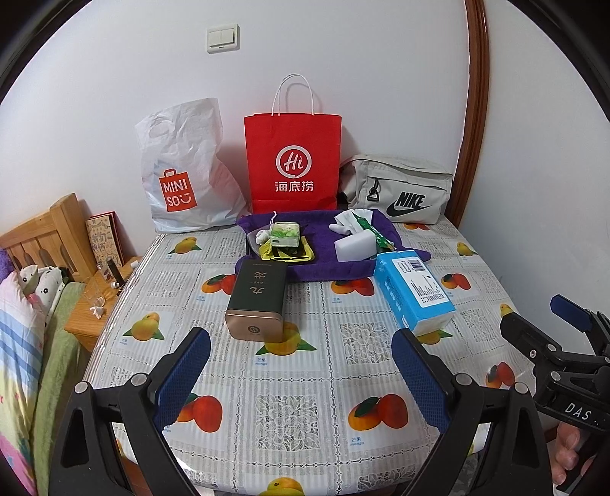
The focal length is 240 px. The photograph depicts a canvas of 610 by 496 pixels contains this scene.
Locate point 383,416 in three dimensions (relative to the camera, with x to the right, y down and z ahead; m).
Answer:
(0.109, 0.199, 0.248)

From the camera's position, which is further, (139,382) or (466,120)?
(466,120)

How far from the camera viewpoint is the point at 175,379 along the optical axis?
7.3 centimetres

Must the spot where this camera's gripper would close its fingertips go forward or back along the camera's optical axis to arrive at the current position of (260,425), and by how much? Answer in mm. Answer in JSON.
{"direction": "forward", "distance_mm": 109}

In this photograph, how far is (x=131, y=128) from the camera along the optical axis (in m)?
0.49

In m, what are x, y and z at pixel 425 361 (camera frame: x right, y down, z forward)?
(0.051, 0.039, 0.080)

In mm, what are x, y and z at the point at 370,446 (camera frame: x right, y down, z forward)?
(85, 224, 217)

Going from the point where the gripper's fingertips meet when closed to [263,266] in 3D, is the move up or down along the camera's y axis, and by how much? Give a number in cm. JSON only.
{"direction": "up", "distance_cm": 3.2}

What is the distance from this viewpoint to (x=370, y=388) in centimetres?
28.2

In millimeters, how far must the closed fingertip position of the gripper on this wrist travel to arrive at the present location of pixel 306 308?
266

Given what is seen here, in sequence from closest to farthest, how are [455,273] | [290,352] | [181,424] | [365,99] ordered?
[181,424] → [290,352] → [455,273] → [365,99]

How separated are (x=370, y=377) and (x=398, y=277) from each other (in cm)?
17.0

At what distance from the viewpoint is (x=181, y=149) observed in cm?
40.7

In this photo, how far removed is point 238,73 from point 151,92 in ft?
0.88

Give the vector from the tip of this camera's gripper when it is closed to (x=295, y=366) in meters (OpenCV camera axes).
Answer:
(-0.008, 0.108, 0.178)

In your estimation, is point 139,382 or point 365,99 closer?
point 139,382

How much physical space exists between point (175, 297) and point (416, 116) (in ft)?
2.66

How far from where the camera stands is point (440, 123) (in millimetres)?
568

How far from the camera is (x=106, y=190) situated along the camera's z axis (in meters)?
0.59

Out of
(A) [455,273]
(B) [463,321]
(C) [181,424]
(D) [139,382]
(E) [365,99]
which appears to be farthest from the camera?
(E) [365,99]

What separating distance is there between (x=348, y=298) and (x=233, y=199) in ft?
1.21

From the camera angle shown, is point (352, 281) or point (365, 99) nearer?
point (352, 281)

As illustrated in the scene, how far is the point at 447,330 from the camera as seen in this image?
0.35 m

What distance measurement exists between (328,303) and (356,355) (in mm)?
110

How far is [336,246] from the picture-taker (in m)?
0.45

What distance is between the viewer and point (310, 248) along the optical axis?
1.521ft

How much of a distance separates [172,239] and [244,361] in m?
0.39
